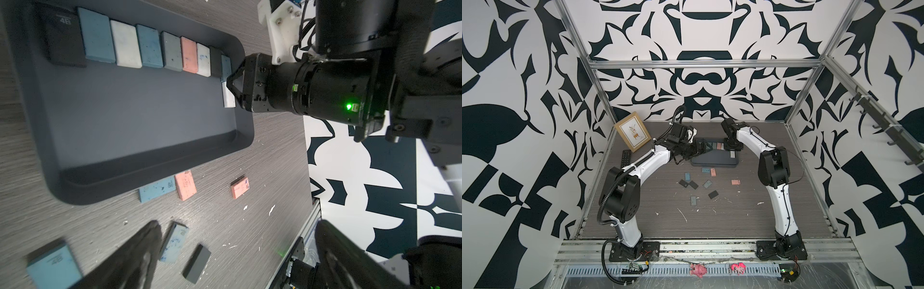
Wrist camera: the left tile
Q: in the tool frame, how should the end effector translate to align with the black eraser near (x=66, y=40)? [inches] left: 6.3; up: 3.8
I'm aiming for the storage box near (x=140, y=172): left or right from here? left
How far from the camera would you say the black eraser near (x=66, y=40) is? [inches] 6.0
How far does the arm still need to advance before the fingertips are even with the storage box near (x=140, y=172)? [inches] 3.8
